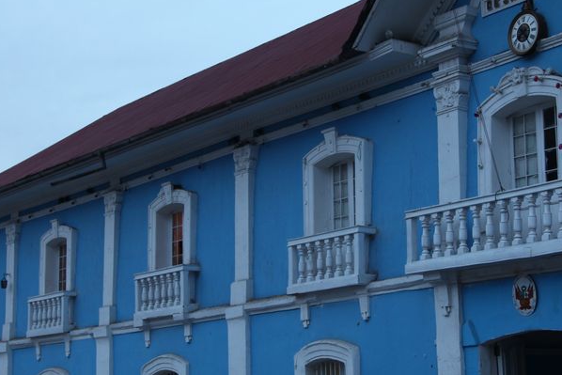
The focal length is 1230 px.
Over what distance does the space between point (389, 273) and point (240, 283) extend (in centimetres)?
367

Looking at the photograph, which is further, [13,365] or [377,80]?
[13,365]

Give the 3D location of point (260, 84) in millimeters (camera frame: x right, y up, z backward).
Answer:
(-336, 1729, -20541)

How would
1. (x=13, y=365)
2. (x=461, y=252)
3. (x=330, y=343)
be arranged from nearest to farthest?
(x=461, y=252) < (x=330, y=343) < (x=13, y=365)

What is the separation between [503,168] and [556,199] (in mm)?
1702

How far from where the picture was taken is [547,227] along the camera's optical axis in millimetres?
14851

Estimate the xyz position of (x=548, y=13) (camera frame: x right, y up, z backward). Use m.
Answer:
(3.47, 2.26, -15.85)

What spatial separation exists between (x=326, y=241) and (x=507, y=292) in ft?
12.4

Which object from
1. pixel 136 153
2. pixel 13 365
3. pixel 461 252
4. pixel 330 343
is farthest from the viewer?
pixel 13 365

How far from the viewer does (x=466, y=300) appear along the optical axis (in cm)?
1661

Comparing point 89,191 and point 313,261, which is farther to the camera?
point 89,191

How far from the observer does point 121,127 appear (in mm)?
27124

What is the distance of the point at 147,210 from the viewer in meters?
23.7

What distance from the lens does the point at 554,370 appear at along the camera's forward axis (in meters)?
17.5

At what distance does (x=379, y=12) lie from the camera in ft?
56.9

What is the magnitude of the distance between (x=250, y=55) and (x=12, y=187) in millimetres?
5795

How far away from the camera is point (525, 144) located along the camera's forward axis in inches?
646

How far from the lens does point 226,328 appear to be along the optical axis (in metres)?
21.3

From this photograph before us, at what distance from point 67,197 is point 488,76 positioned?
1236 centimetres

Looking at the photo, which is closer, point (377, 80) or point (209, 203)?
point (377, 80)

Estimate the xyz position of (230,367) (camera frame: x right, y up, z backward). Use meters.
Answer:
(-0.86, -3.07, -20.98)

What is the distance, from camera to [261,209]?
68.1 ft

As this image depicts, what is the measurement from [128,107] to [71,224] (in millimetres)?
5603
